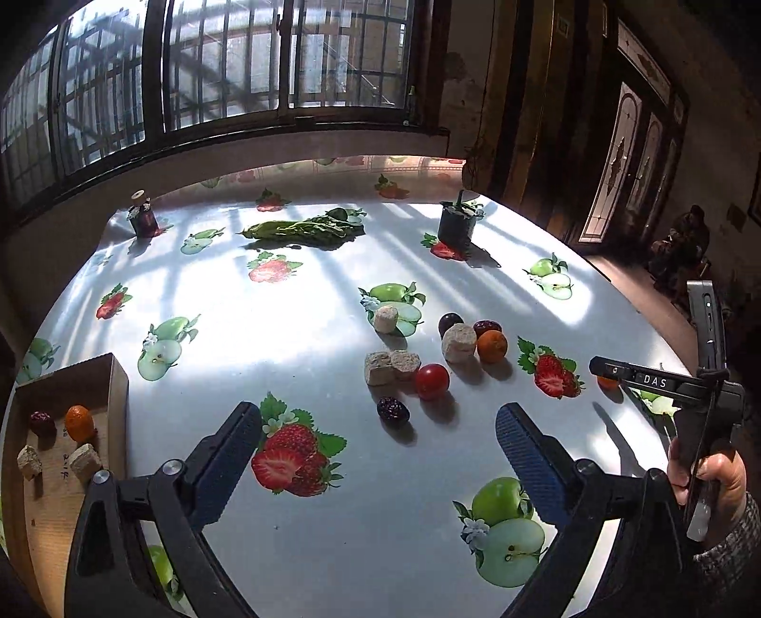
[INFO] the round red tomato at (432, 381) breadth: 2.8 centimetres.
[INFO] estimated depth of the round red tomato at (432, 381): 22.8 centimetres.
